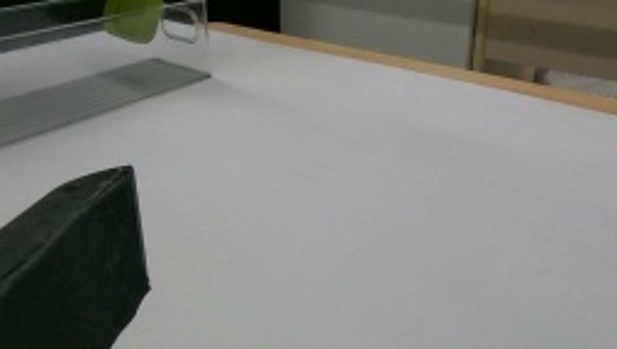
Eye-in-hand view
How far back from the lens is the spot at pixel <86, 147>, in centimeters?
37.8cm
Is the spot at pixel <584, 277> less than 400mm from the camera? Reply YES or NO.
YES
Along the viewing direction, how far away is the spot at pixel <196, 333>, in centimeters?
22.0cm
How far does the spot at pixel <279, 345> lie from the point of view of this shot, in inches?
8.3in
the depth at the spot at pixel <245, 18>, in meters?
1.715m
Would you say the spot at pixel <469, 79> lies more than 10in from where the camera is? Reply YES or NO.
YES
